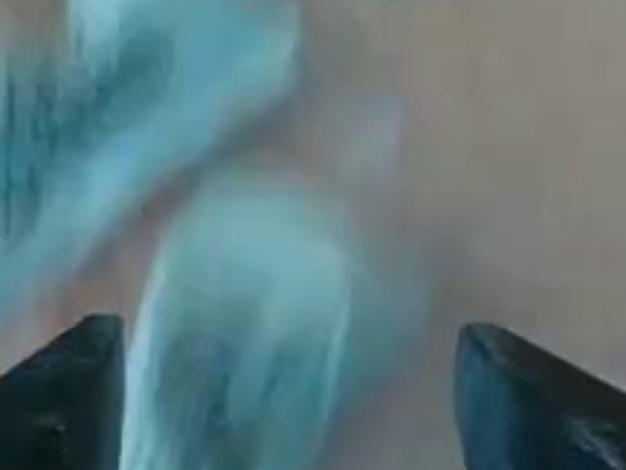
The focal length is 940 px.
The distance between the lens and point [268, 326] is 11.8cm.
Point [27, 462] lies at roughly 7.2cm from the camera.
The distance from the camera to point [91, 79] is 11.5cm.
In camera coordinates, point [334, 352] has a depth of 11.6cm.
